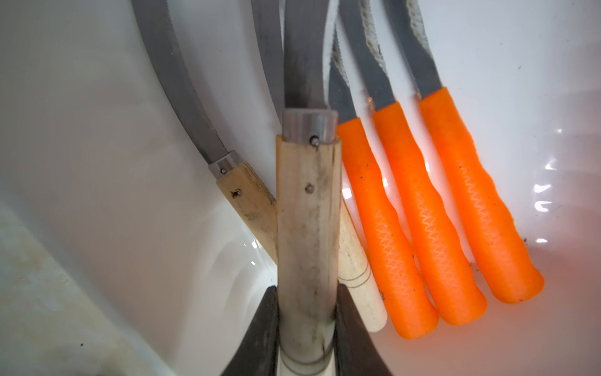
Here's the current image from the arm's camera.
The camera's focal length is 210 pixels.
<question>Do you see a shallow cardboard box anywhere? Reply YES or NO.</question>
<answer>NO.</answer>
